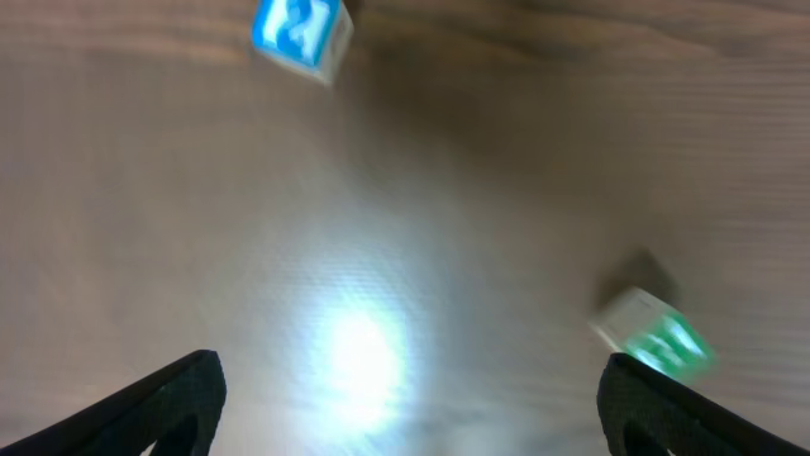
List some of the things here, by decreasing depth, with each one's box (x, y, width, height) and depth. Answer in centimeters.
- green and white cube: [592, 288, 123, 95], 18.7 cm
- blue and white cube: [252, 0, 101, 84], 16.2 cm

